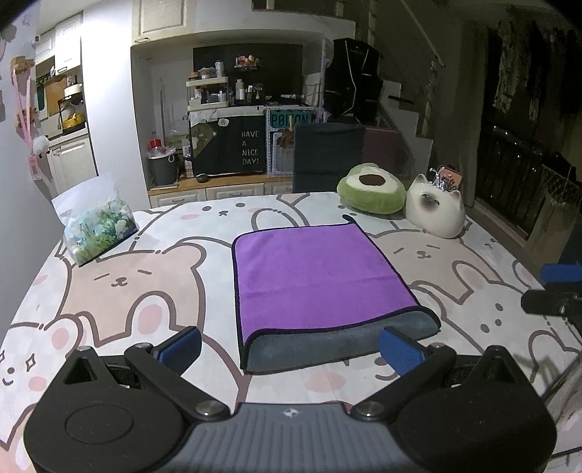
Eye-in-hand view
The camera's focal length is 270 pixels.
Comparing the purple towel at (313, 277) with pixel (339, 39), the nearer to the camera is the purple towel at (313, 277).
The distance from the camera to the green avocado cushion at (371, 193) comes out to 61 cm.
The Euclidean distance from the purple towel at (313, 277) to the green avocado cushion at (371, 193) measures 29 cm.
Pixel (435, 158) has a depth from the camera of 268 cm.
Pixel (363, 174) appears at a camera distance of 66 cm.
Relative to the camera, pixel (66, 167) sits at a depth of 163 cm.
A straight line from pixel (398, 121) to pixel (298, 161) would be 137 cm long.
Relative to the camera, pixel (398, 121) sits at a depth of 200 cm.
